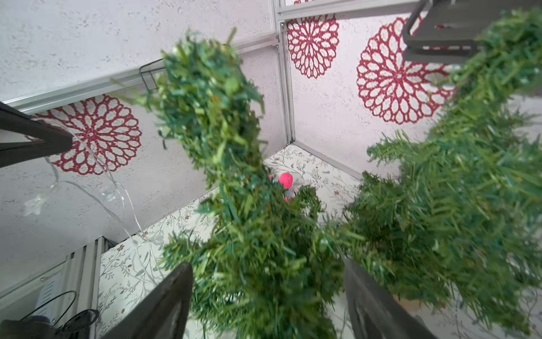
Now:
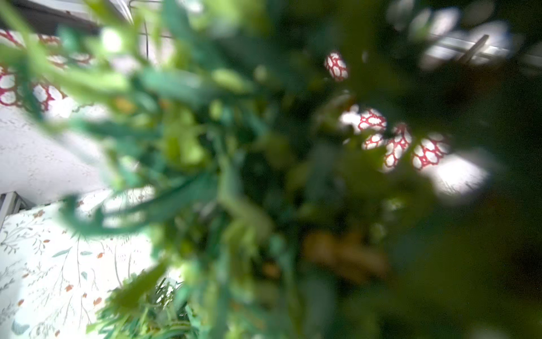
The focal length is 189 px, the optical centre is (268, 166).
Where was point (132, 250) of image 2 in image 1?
hidden
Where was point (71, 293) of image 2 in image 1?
hidden
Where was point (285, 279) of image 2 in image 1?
moved
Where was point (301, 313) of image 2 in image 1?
moved
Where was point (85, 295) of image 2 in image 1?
hidden
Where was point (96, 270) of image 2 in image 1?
hidden
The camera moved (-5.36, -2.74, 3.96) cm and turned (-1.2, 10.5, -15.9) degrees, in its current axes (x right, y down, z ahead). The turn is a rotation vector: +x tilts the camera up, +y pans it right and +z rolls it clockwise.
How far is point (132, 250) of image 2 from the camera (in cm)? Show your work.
Match in image 1: hidden, so can't triangulate
Estimated depth ≈ 38.7 cm
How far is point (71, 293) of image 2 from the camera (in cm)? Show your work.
Match in image 1: hidden, so can't triangulate
Estimated depth ≈ 32.1 cm
